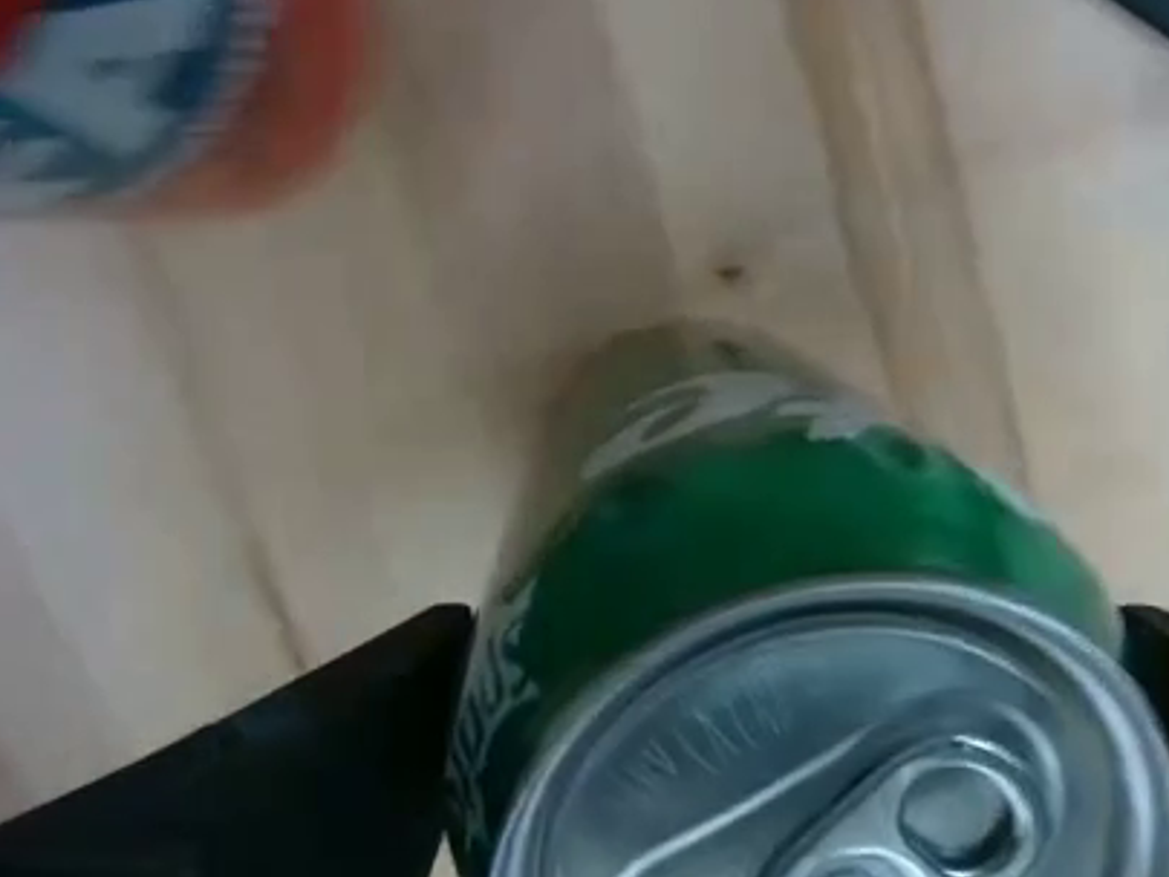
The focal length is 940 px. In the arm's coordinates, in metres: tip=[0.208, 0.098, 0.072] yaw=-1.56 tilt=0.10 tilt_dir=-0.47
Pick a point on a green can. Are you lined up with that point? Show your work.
Green can: at (763, 532)
Spot straight below the gripper: (818, 651)
Offset right in the image: about -0.010 m
Offset up in the image: about 0.026 m
Image right, in the arm's axes = (cos(yaw), sin(yaw)) = (cos(-1.56), sin(-1.56)) = (0.011, -1.000)
Image up, in the arm's axes = (-sin(yaw), cos(yaw)) = (1.000, 0.011)
Move = offset right * image right + offset up * image up = -0.010 * (0.011, -1.000) + 0.026 * (1.000, 0.011) = (0.026, 0.010) m
Target = tip + move = (0.208, 0.098) + (0.026, 0.010) = (0.234, 0.108) m
Distance to move = sqrt(0.026^2 + 0.010^2) = 0.028 m
Lined up (within 0.02 m)? 0.028 >= 0.02, so no
